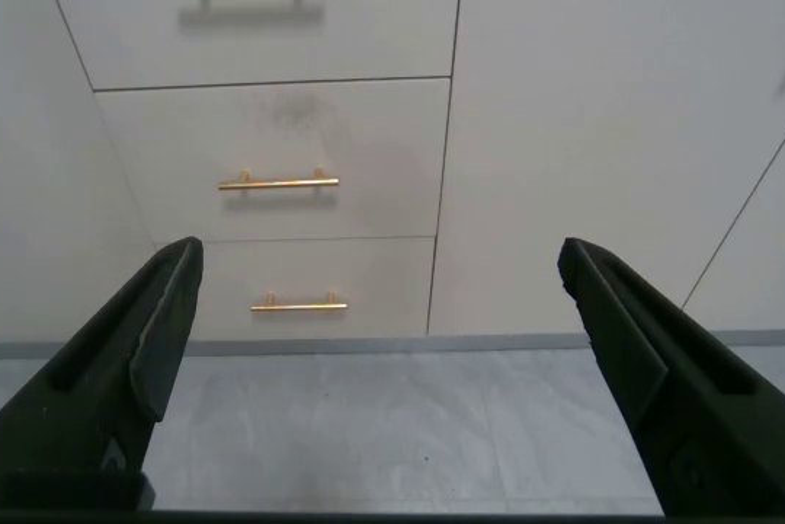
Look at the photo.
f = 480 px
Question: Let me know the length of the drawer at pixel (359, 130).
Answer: 407 millimetres

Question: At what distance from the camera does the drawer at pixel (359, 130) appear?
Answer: 579 millimetres

